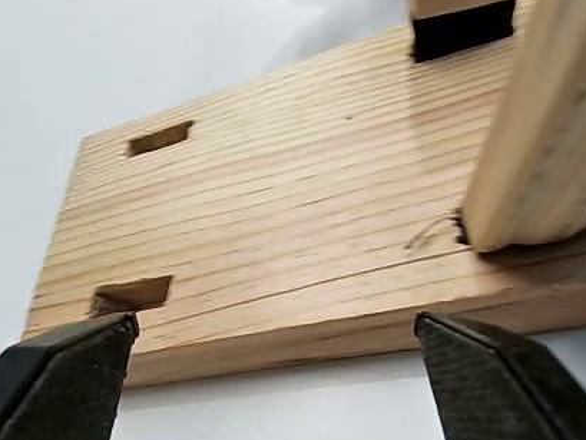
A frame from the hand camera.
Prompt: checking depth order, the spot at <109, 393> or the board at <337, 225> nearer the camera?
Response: spot at <109, 393>

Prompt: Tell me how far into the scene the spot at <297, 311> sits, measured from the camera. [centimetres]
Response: 13.4

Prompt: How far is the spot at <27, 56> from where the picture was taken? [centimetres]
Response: 39.8

